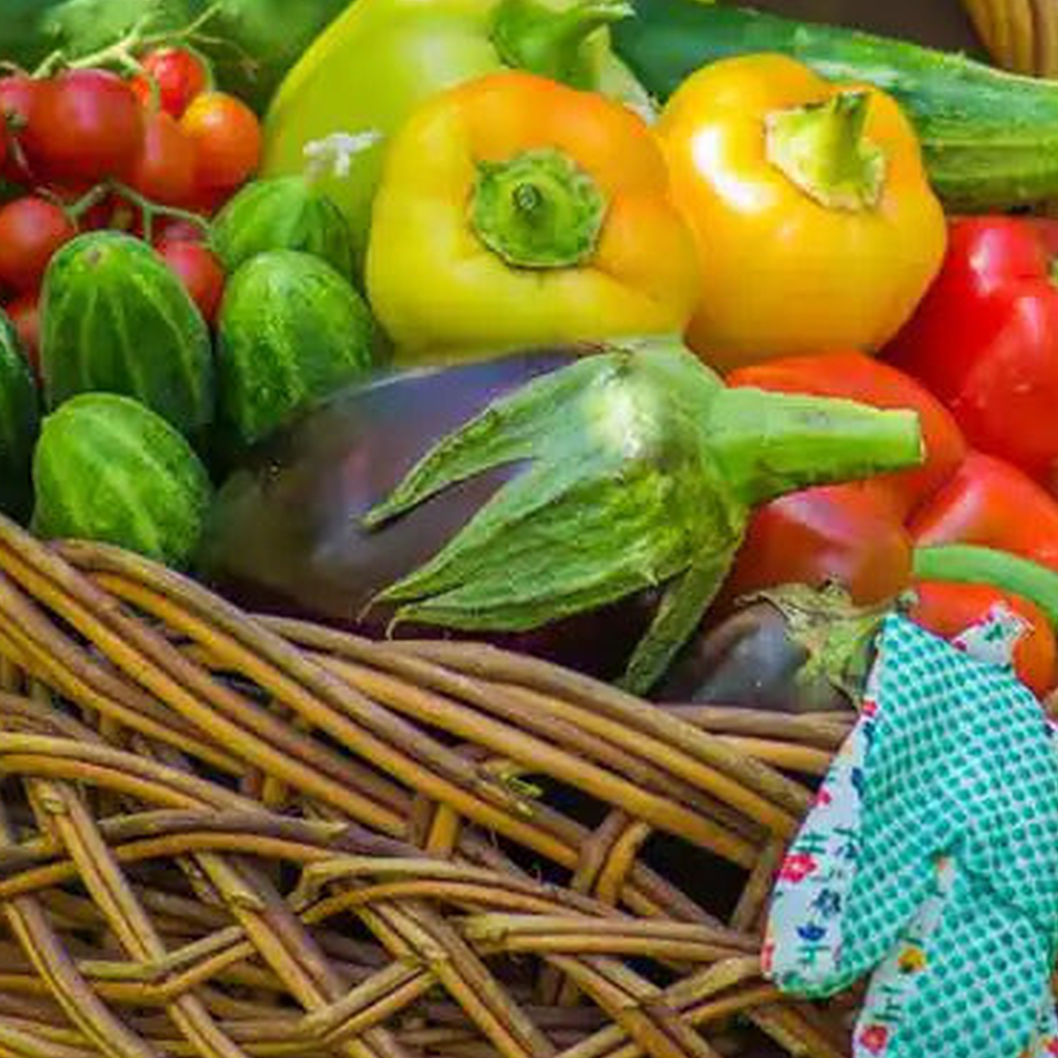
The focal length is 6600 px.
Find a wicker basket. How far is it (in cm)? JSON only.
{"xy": [293, 882], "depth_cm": 157.4}
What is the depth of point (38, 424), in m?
1.641
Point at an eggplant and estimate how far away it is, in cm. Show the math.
Pixel: (533, 501)
Edges: (207, 541), (922, 450)
Apparent span = sqrt((922 - 207)^2 + (541 - 450)^2) = 721 px
Physical span ≈ 17.3 cm
Depth = focal length * physical span / apparent span = 6600 * 17.3 / 721 = 158.4 cm
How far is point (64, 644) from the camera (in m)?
1.567
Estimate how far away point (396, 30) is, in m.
1.756
